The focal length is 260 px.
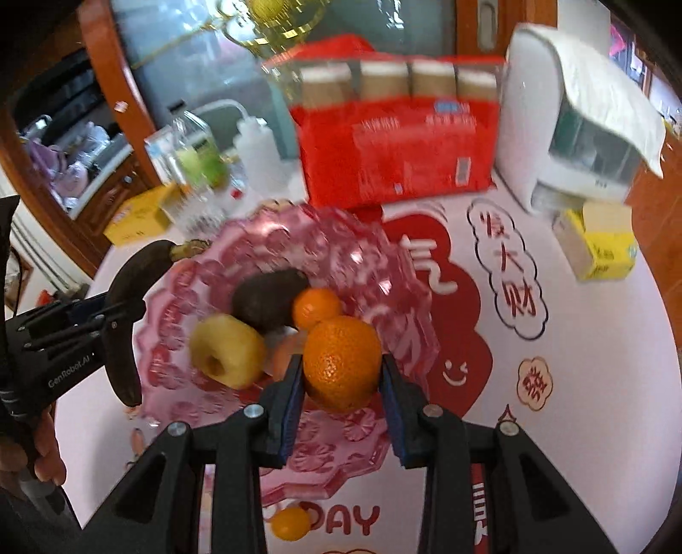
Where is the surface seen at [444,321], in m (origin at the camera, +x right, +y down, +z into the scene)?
(0.104, 0.028, 0.250)

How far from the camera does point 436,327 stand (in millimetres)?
247

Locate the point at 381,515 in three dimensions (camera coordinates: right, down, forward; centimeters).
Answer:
(3.4, 18.9, 16.1)

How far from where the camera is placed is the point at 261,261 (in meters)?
0.278

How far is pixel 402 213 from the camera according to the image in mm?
334

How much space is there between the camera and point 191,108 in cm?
35.8

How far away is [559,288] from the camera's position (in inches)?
9.71

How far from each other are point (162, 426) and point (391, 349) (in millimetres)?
203

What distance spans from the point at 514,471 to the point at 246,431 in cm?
7.8

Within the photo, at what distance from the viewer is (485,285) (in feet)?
0.866

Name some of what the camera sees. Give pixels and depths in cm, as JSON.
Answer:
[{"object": "pink bowl", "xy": [383, 264], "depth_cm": 22.6}]

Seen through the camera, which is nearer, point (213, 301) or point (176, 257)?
point (176, 257)

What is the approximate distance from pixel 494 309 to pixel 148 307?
36.5 cm

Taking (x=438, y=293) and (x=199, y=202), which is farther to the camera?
(x=199, y=202)

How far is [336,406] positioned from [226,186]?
0.440m

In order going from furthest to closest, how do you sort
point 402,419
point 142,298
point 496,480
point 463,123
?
point 463,123
point 142,298
point 402,419
point 496,480

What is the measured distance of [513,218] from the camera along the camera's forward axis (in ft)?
1.028

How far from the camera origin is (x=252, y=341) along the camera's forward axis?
205mm
